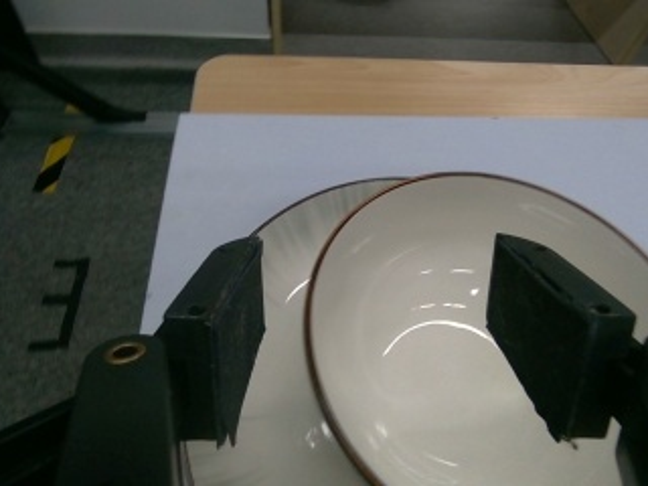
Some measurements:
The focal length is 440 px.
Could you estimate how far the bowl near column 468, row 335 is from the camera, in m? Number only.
0.192
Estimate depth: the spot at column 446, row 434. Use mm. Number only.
169
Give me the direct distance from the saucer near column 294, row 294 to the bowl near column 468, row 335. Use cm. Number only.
7.9
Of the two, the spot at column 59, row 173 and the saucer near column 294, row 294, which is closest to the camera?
saucer near column 294, row 294
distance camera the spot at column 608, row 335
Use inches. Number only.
2.6
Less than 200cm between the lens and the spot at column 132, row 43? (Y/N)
Y
